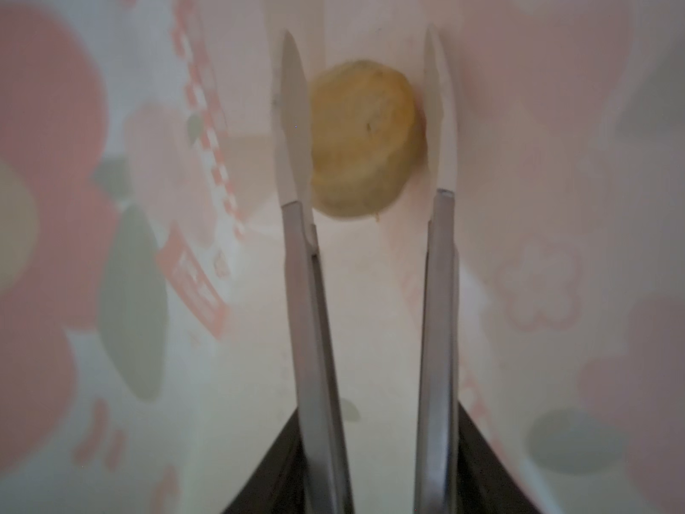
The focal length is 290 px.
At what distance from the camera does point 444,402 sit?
2.69 inches

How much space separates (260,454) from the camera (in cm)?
18.7

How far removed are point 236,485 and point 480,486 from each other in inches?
6.68

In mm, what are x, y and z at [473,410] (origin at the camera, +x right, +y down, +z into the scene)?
(72, 78, 151)

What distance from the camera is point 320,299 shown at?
8.4 cm

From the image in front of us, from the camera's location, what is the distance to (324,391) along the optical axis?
0.07m

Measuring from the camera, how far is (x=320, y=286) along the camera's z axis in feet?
0.28

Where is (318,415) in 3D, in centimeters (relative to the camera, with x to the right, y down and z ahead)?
(-0.5, 3.6, 7.2)

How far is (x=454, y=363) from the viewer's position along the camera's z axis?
0.07 meters

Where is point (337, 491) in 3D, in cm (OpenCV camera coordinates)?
(-0.1, 5.0, 6.7)

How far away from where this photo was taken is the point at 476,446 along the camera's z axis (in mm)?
68

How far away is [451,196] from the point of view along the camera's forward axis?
86mm

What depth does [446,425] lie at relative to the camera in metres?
0.07
